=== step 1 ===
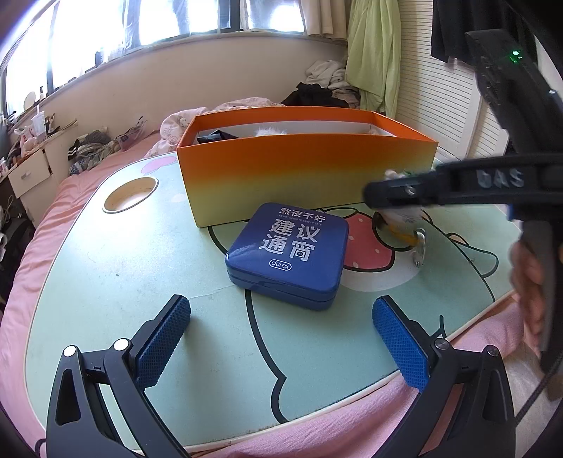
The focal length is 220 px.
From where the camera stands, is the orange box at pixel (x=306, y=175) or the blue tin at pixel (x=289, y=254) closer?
blue tin
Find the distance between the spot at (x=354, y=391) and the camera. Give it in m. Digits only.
0.084
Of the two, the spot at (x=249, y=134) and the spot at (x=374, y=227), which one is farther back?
spot at (x=249, y=134)
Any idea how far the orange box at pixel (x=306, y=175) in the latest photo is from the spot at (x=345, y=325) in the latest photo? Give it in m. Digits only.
0.113
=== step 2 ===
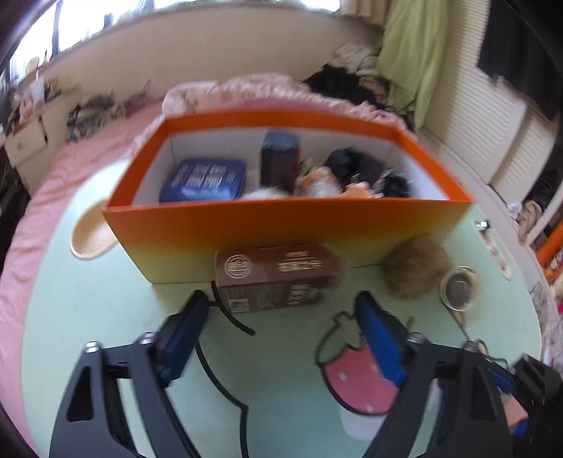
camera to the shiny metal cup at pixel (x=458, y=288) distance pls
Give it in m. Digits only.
0.145
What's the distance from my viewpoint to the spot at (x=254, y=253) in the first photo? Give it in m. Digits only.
0.124
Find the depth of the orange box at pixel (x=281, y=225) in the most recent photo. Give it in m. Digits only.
0.103
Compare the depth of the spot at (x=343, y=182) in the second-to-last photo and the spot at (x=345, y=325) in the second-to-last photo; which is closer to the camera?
spot at (x=345, y=325) in the second-to-last photo
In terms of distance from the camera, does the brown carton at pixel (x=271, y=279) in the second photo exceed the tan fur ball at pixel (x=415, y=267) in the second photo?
nope
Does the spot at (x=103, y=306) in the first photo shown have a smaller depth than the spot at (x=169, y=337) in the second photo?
nope
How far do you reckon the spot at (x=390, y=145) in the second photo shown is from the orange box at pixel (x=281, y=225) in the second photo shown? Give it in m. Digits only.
0.187
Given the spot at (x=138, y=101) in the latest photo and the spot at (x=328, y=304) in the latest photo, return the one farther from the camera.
spot at (x=138, y=101) in the latest photo
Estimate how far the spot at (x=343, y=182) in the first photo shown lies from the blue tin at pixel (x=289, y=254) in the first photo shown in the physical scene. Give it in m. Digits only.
0.094
